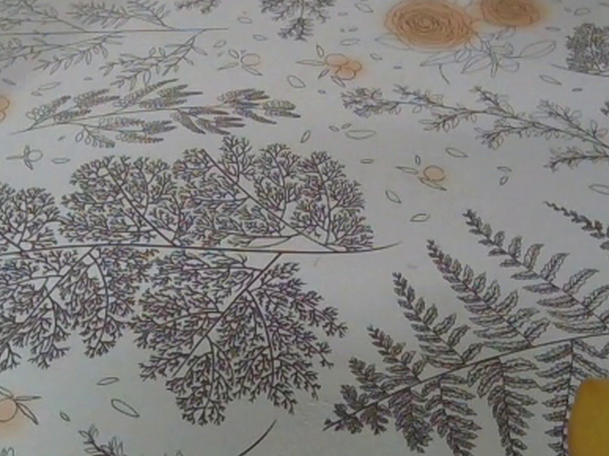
Query: What depth does the camera see pixel <299, 283> at (cm)? Reply in plain English.
Result: It's about 19.7 cm away.
Query: how far away is pixel <513, 208> from the camera in this shot
Report lengths in cm. Reply in plain English.
Result: About 22.0 cm.
Query: Farther one, pixel <192, 58> or pixel <71, 423>? Reply in plain English.
Result: Pixel <192, 58> is further.
Query: What's the distance to pixel <564, 400> from the camera position (cm)? Reply in plain English.
Result: About 17.9 cm from the camera.
Query: Less than 10 cm from the camera: is that where pixel <480, 5> is? Answer yes or no.
Result: no
Query: How much distance separates the camera from pixel <581, 231> (cm)? Reply in plain English.
Result: About 21.5 cm from the camera.
